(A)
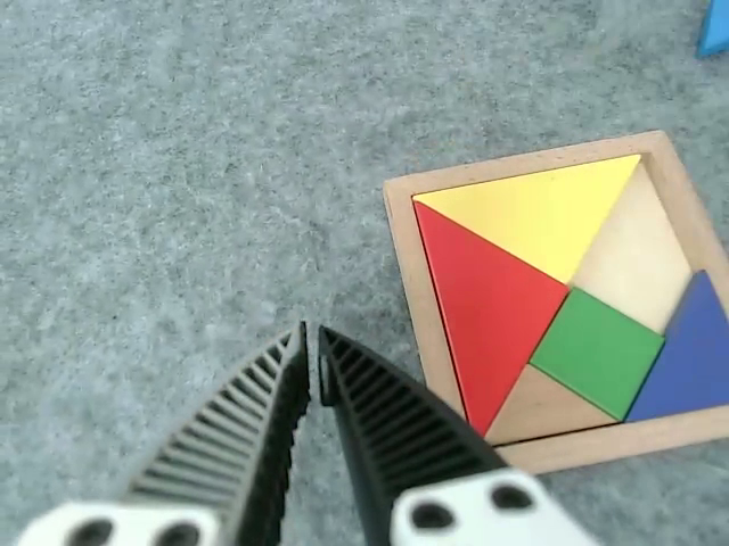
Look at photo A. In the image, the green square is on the right.
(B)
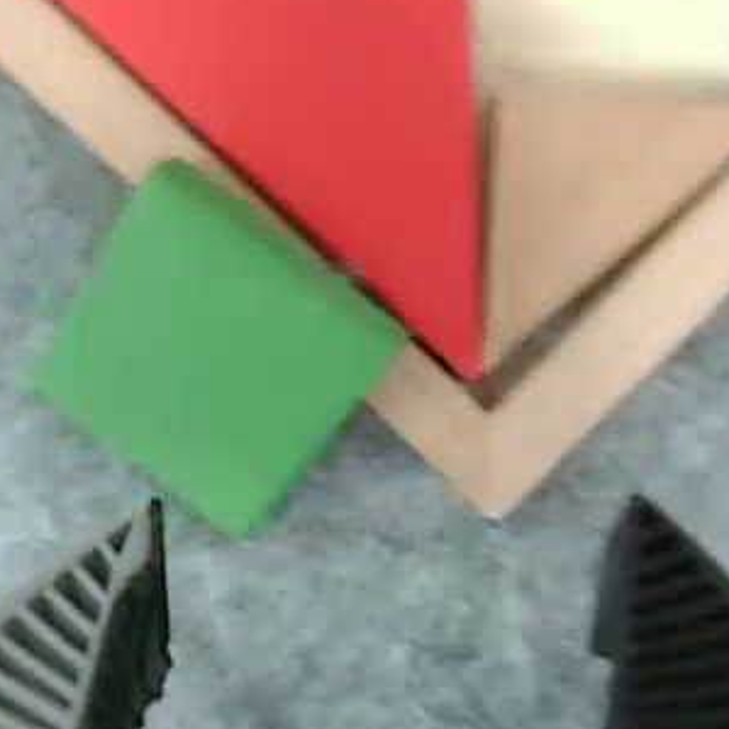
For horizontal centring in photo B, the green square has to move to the right.
